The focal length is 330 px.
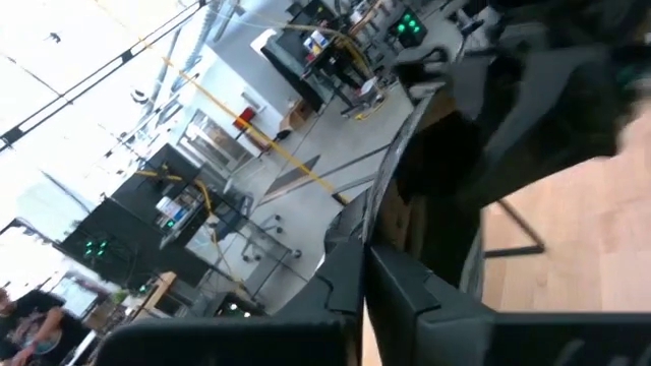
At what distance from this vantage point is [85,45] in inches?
135.85

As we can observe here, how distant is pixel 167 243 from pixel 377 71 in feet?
11.139

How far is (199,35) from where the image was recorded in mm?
4796

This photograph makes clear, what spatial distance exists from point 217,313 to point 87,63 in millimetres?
3130

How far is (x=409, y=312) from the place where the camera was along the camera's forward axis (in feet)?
0.206

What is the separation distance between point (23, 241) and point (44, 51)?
6.129ft

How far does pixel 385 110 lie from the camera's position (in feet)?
12.210

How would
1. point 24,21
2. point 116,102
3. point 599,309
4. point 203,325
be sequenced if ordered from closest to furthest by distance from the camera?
point 203,325 → point 599,309 → point 24,21 → point 116,102

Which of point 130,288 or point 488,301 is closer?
point 488,301

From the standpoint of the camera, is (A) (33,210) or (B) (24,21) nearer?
(A) (33,210)

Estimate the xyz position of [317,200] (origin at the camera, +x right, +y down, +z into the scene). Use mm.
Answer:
(-107, 152, 3457)

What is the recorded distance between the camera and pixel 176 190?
2581mm

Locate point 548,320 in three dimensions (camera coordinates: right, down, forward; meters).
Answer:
(0.023, 0.014, 0.035)

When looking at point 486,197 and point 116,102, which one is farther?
point 116,102

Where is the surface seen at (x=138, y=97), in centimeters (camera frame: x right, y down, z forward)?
(-240.9, -113.6, 416.4)

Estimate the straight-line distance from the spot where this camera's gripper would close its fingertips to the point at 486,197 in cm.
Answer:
6.8

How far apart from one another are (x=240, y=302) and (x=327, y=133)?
3003mm

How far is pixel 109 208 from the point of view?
2509 mm

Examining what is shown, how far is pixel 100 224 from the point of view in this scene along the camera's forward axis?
8.232ft

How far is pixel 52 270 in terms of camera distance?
2.587 m

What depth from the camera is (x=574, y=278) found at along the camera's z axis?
330mm

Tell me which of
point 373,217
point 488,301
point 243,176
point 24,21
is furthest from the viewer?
point 243,176

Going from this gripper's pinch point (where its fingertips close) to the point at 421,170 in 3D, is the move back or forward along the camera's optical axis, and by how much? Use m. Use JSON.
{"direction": "forward", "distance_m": 0.023}

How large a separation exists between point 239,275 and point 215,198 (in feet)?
3.969

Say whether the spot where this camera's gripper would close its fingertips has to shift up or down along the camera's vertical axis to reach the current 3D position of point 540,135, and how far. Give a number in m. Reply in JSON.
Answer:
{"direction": "up", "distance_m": 0.042}

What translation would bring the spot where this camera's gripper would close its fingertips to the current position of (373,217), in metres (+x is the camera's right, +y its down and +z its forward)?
(0.004, -0.010, -0.008)

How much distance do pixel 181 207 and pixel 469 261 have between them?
2740 mm
